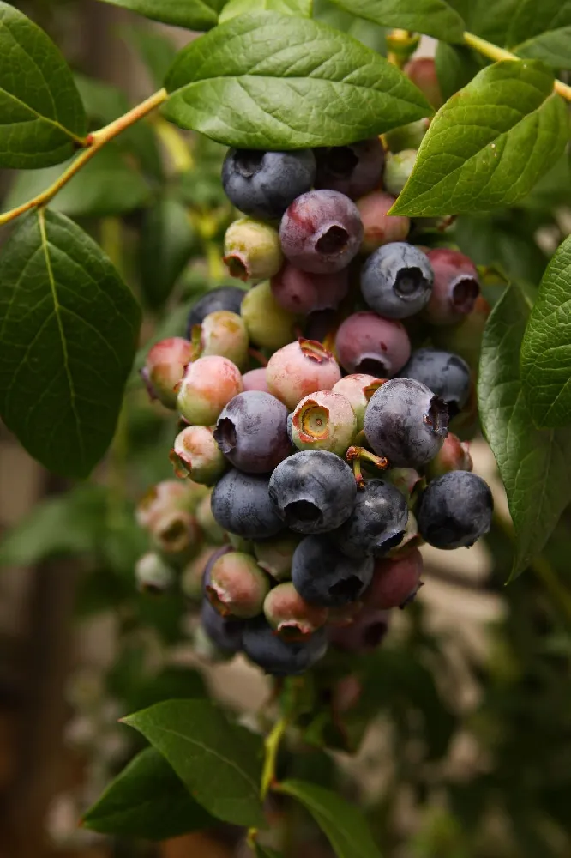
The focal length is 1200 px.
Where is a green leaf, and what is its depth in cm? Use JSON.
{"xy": [287, 87], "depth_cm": 20.0}
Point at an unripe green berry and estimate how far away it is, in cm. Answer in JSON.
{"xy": [252, 250], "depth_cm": 20.4}
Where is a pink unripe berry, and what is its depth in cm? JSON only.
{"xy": [309, 289], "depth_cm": 20.6}
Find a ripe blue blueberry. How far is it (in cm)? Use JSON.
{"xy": [267, 179], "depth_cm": 19.9}
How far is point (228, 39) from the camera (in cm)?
20.7
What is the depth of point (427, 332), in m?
0.220
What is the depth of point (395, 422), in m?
0.182
